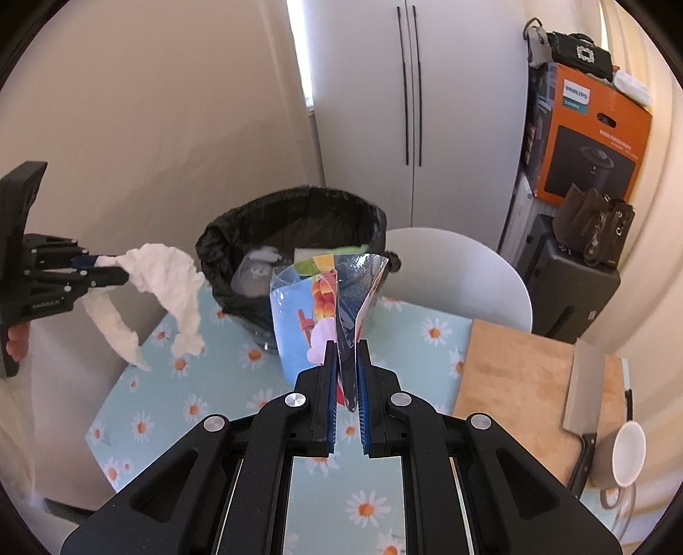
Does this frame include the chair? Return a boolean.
true

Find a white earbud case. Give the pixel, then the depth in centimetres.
The camera can't see the white earbud case from here.

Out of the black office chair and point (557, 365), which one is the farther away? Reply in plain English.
This image doesn't seem to have a black office chair in it.

